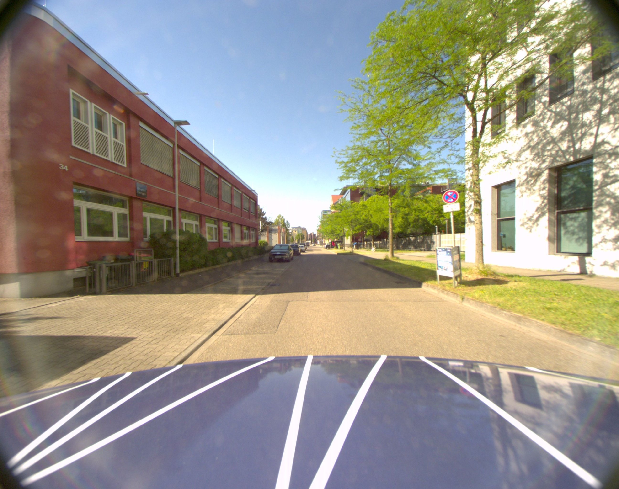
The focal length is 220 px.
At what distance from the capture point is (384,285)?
29.3 feet

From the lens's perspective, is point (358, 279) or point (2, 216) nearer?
point (2, 216)

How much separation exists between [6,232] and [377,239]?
61.6 m

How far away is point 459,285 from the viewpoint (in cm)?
700

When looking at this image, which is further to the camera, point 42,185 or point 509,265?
point 509,265

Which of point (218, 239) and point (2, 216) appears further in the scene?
point (218, 239)

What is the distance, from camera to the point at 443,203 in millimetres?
6798

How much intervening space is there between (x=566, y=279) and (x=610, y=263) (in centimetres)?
119

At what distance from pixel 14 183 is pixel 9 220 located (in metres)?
1.04

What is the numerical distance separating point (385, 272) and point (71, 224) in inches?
500

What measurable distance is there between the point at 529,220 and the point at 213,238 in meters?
19.9

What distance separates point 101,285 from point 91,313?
1643mm

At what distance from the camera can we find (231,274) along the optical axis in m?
12.1

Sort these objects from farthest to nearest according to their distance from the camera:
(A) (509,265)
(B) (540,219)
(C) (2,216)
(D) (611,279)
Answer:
(A) (509,265), (B) (540,219), (D) (611,279), (C) (2,216)

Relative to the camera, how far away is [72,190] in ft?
24.1

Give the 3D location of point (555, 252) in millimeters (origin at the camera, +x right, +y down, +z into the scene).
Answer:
(10742, 224, 9525)

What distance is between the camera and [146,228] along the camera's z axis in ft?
35.1

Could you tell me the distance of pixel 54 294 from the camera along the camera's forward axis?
21.6 feet

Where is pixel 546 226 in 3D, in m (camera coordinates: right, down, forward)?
(10.42, -0.89, 9.60)

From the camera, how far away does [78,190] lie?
7583 millimetres

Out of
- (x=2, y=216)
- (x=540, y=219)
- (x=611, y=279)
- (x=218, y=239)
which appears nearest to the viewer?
(x=2, y=216)

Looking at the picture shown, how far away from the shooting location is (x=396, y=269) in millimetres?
12431

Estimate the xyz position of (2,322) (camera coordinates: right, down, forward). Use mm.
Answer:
(-6576, 1616, 4639)
